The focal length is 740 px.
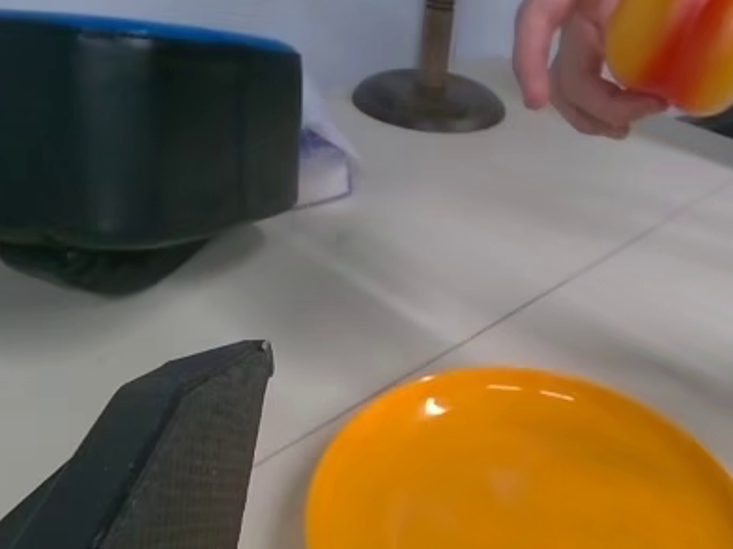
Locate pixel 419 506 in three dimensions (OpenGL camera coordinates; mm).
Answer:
(23, -101, -316)

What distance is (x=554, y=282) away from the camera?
1.615ft

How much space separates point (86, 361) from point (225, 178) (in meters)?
0.12

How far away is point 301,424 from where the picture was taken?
36.5 cm

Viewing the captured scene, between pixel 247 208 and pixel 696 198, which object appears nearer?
pixel 247 208

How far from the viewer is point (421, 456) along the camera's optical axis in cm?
34.0

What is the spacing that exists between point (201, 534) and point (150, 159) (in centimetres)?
31.6

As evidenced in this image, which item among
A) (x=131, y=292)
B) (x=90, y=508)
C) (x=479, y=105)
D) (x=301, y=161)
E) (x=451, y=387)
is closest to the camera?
(x=90, y=508)

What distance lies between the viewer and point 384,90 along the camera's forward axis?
2.487 ft

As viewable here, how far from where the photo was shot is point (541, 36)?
1.048 feet

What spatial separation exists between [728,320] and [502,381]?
0.624ft

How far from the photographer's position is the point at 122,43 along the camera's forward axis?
356mm

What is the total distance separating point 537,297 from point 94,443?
428 millimetres

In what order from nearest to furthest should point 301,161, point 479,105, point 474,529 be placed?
point 474,529 < point 301,161 < point 479,105

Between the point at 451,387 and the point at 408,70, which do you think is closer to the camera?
the point at 451,387

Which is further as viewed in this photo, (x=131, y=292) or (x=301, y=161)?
(x=301, y=161)

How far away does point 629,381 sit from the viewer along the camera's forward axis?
1.322 ft

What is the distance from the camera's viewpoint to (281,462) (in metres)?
0.34

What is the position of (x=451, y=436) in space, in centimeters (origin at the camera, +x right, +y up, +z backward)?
(4.1, -7.8, -35.2)

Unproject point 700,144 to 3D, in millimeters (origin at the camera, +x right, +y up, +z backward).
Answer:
(359, 141, -766)

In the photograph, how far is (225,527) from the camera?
3.33 inches

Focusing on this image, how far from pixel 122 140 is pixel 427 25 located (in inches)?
17.74

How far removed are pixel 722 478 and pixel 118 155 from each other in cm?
31.8
